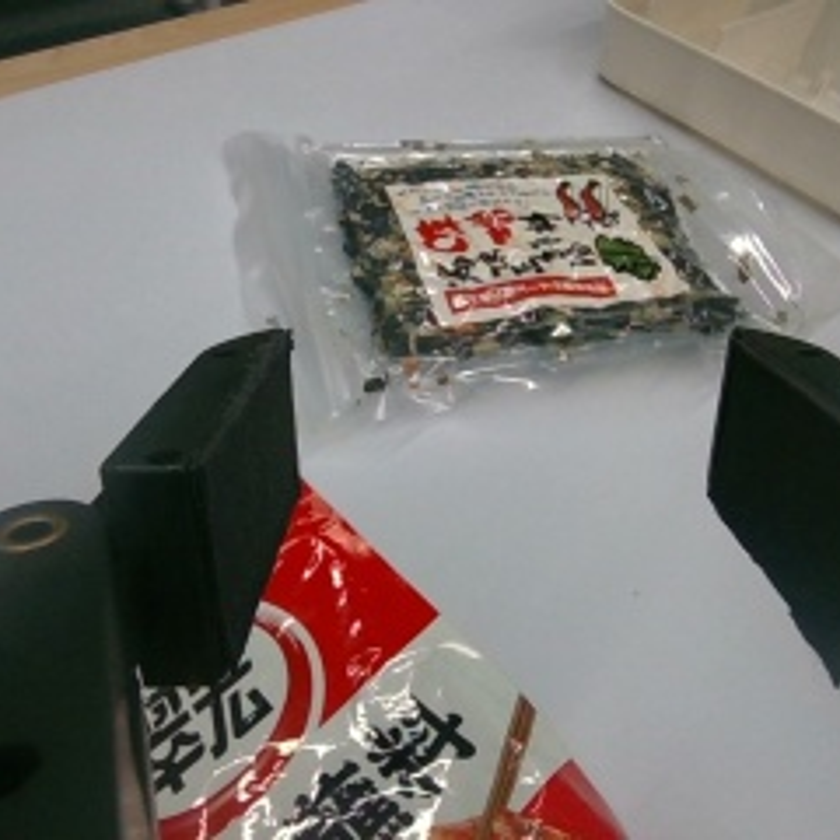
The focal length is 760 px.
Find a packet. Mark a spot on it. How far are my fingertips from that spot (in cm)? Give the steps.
Where the fingertips would meet: pixel (492, 387), depth ≈ 10.8 cm
Packet: pixel (460, 264), depth ≈ 33.5 cm
Forward = object depth - fingertip depth = 33.5 - 10.8 = 22.7 cm
Right of the fingertips ≈ -0.4 cm
Down from the fingertips ≈ -6.4 cm
Straight-line distance = √(forward² + right² + down²) = √(22.7² + (-0.4)² + (-6.4)²) = 23.6 cm
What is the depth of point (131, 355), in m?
0.299
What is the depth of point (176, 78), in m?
0.433
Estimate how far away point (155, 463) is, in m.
0.074
